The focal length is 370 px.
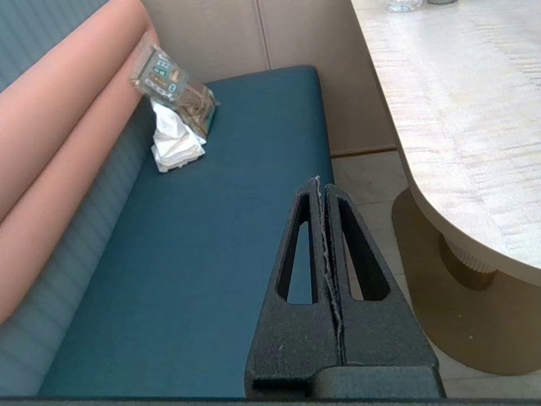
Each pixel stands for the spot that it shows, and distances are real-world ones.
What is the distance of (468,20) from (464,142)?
1.284ft

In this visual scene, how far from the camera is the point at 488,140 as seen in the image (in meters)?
0.399

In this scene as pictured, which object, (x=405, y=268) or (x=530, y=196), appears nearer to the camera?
(x=530, y=196)

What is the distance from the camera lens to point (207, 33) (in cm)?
138.3

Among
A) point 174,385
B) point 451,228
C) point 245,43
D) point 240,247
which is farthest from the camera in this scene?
point 245,43

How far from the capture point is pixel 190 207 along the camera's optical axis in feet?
3.003

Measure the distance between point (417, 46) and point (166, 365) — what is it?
689 millimetres

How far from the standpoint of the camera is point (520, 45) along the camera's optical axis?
54.7cm

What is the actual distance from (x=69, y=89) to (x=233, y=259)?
0.480 meters

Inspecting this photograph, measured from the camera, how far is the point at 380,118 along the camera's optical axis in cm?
158.5

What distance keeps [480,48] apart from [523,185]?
12.90 inches

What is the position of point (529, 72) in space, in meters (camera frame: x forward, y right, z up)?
(0.487, 0.357, 0.180)

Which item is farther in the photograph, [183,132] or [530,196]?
[183,132]

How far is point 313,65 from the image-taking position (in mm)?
1451

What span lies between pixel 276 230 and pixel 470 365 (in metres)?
0.634

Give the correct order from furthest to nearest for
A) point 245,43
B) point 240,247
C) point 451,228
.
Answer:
point 245,43 → point 240,247 → point 451,228

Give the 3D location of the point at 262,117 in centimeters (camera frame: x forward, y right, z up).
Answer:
(116.4, -2.4, 27.2)

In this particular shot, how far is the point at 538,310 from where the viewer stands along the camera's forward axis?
97.5cm

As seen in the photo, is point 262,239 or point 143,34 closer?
point 262,239

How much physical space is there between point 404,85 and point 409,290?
0.766 meters

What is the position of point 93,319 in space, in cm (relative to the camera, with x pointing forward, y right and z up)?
(73.6, -35.3, -23.2)

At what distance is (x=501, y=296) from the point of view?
1024 millimetres

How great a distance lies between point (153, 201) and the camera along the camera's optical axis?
96.5 cm
